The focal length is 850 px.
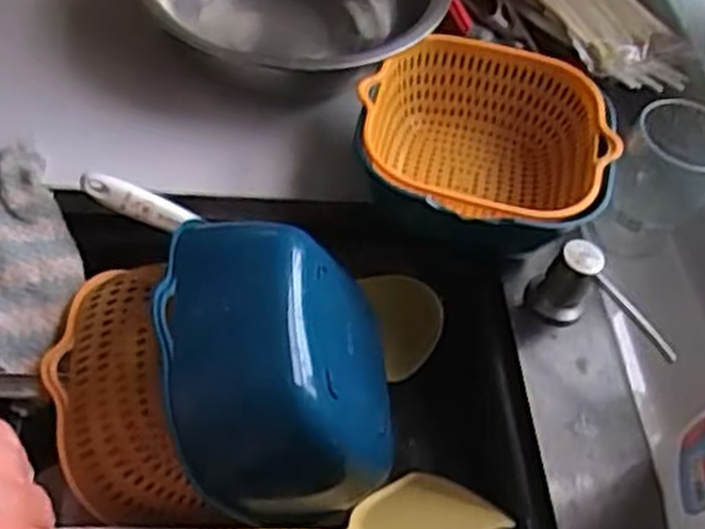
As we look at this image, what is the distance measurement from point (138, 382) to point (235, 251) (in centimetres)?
10.2

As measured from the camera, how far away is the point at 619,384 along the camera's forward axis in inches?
25.33

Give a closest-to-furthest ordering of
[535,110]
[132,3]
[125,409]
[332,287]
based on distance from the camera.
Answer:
[125,409]
[332,287]
[535,110]
[132,3]

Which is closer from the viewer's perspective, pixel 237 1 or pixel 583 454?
pixel 583 454

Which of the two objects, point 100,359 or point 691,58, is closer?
point 100,359

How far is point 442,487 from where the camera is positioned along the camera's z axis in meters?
0.652

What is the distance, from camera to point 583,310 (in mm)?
662

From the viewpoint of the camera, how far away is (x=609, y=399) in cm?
64.0

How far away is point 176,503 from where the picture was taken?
541 mm

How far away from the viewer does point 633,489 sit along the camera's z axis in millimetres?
613

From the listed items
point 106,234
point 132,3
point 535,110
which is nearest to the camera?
point 106,234

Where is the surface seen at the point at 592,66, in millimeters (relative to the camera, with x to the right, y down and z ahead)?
(186, -160, 706)

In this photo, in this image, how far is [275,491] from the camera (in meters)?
0.560

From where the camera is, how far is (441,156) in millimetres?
731

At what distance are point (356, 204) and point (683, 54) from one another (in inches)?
10.89

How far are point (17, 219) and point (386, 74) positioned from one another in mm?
309

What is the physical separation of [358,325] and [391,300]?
4.01 inches

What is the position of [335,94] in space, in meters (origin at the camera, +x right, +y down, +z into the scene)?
(-0.018, -0.147, 0.729)

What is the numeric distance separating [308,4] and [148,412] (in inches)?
19.11

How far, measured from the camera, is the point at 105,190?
60.8 cm

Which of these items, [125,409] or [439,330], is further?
[439,330]

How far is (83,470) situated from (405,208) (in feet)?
1.026

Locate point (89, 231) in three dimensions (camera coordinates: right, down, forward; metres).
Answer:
(-0.210, -0.025, 0.650)
